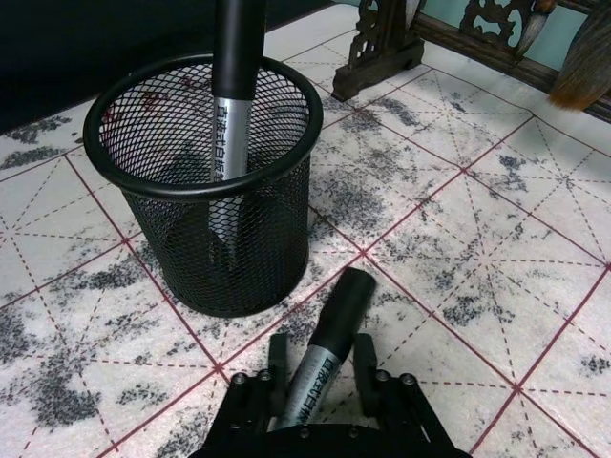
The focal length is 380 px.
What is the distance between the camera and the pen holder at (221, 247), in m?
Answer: 0.147 meters or so.
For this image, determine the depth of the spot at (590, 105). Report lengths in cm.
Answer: Approximately 21.4 centimeters.
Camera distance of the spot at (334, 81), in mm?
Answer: I'd estimate 301 millimeters.
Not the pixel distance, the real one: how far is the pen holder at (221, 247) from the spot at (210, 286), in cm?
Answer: 3.1 centimeters or so.
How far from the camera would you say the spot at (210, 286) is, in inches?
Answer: 6.7 inches from the camera.
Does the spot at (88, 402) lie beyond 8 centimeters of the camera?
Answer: yes
